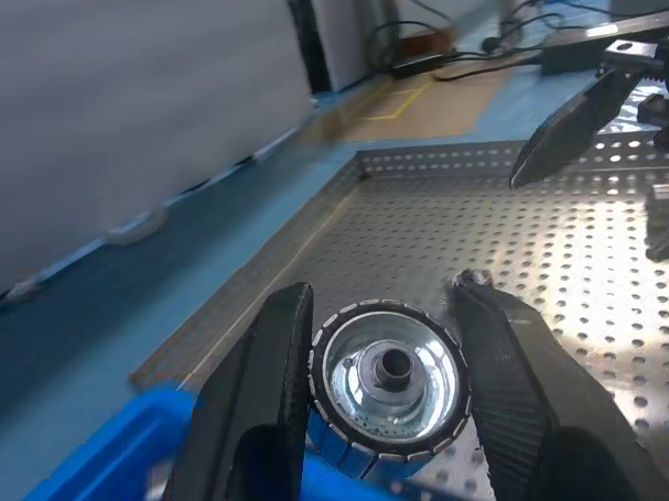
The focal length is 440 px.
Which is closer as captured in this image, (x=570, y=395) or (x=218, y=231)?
(x=570, y=395)

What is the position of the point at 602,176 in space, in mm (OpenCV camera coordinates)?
(270, -74, 430)

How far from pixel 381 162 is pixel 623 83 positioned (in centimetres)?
37.8

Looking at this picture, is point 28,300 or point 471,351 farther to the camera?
point 28,300

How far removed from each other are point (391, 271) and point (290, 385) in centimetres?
33.3

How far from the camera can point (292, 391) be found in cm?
6.8

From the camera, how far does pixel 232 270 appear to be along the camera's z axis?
0.466 meters

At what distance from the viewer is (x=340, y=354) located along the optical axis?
9.0 centimetres

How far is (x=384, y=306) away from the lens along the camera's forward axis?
9.5cm

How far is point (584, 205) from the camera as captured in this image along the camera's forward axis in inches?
15.62

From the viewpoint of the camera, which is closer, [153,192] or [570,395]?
[570,395]

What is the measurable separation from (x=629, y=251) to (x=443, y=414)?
12.70 inches

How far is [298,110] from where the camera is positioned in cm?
85.7

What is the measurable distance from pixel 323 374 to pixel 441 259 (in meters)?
0.321

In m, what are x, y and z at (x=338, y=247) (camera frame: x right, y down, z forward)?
(0.005, -0.003, 0.458)

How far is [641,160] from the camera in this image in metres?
0.427

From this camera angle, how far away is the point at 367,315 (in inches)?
3.70

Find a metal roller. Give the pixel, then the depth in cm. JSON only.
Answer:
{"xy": [389, 373], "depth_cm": 8.4}
